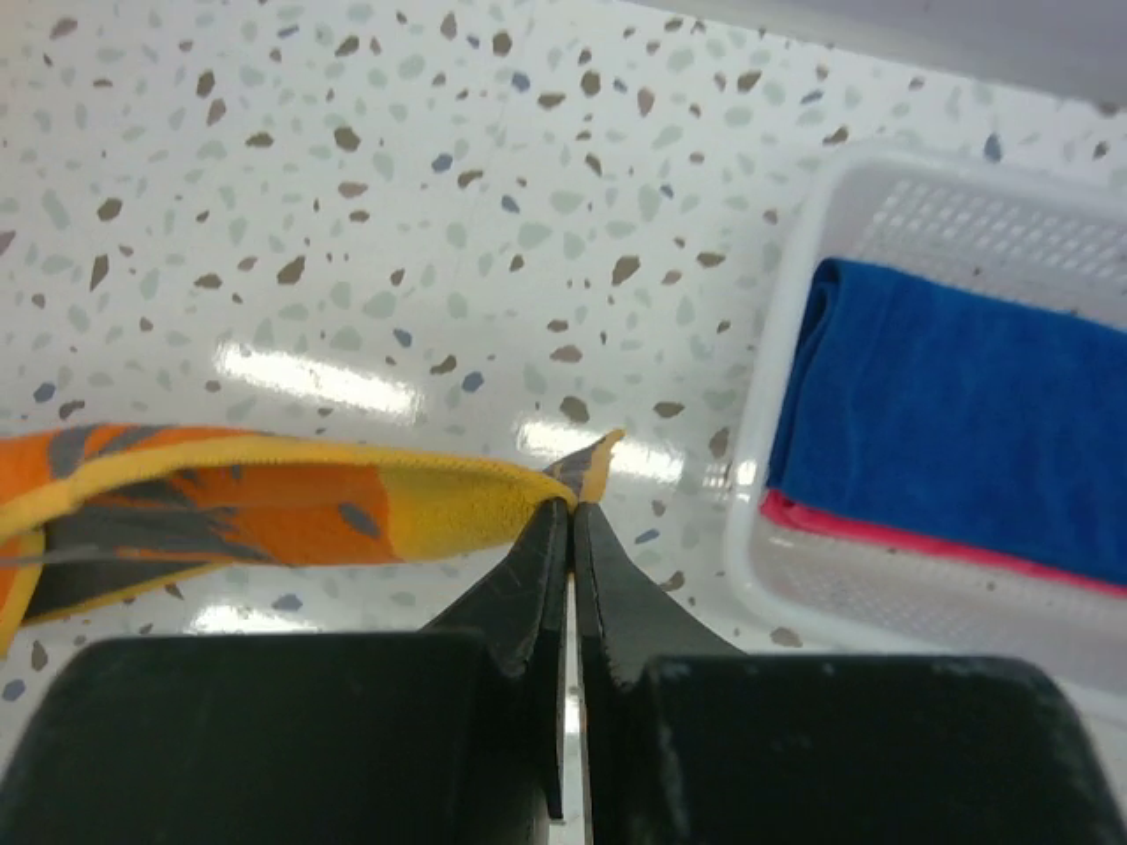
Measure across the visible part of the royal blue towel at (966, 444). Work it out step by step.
True size ≈ 15.1 cm
Opposite edges: (943, 538), (1002, 302)
Size in the image = √((1002 - 943)² + (538 - 302)²) = 243 px
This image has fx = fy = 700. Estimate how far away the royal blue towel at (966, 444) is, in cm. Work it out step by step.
Depth = focal length × true size / size in the image = 700 × 15.1 / 243 = 43.5 cm
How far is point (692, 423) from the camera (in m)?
0.46
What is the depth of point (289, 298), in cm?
47.4
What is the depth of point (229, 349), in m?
0.47
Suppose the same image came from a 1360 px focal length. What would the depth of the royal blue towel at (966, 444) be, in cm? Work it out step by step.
Depth = focal length × true size / size in the image = 1360 × 15.1 / 243 = 84.5 cm
